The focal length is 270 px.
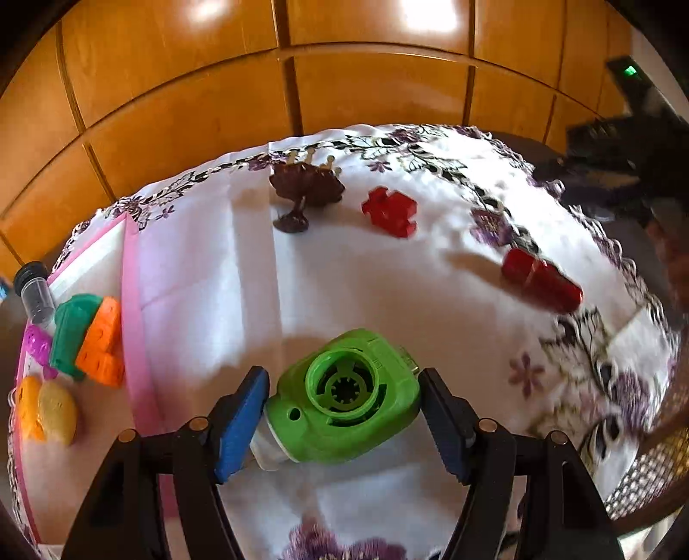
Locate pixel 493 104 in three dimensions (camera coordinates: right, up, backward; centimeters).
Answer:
(36.4, 47.6, -42.7)

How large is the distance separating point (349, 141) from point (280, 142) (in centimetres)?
10.7

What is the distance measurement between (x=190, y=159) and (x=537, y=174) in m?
0.504

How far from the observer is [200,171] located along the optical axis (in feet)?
1.034

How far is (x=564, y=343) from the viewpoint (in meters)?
0.137

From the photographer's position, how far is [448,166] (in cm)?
28.8

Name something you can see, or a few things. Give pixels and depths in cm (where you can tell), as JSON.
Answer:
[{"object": "red oblong case", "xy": [540, 279], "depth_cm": 15.2}, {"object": "brown candelabra toy", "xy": [305, 189], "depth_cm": 19.9}, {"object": "pink-rimmed tray", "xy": [134, 327], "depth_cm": 13.8}, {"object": "white embroidered cloth", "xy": [345, 279], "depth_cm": 18.0}, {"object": "small vial", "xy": [35, 292]}]

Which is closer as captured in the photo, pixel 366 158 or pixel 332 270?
pixel 332 270

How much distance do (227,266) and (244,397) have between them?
0.132 metres

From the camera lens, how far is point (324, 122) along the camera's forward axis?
1.328 ft

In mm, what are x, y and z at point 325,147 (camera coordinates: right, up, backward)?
(-23, 210, -320)

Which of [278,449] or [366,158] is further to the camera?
[366,158]

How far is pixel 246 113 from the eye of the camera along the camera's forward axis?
0.345m

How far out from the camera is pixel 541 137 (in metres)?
0.525

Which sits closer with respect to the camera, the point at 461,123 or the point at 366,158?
the point at 366,158

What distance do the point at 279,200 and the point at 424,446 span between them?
235mm

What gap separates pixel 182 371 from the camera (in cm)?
13.6

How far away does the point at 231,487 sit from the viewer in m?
0.098
